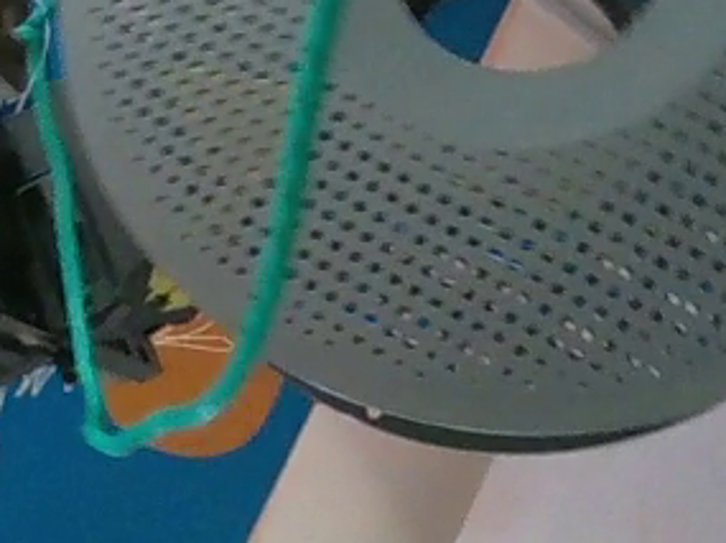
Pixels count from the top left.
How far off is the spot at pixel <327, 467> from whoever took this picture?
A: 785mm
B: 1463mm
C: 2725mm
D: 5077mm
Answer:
A
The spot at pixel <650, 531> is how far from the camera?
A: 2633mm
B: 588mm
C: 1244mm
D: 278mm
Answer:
B
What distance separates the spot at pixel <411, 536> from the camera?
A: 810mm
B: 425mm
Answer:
A
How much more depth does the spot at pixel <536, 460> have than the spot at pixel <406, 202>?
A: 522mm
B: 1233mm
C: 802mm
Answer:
A
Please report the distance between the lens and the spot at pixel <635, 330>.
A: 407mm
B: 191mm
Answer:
B
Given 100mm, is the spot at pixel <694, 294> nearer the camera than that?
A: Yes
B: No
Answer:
B
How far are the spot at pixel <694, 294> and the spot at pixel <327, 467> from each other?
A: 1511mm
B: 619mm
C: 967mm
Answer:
B
